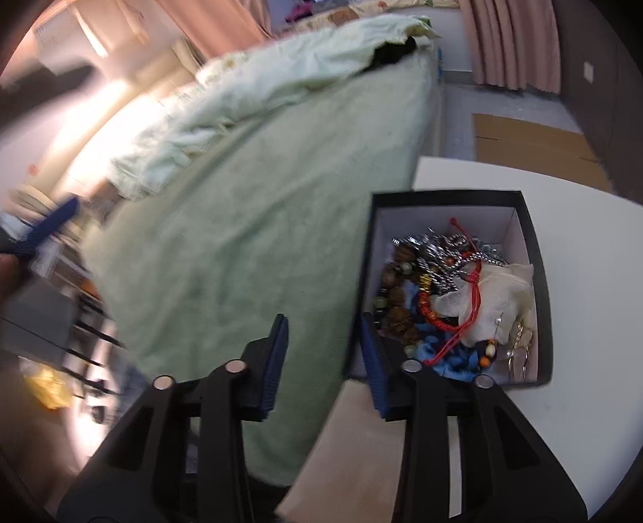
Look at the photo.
viewer distance to the black open box at pixel (535, 258)	10 centimetres
nearer to lens (the spot at (354, 106) / the spot at (391, 291))	the spot at (391, 291)
the spot at (401, 291) distance from lens	15 centimetres
the spot at (340, 272) depth value	21 centimetres
the spot at (144, 105) depth	133 centimetres
the spot at (363, 369) distance from lens	11 centimetres
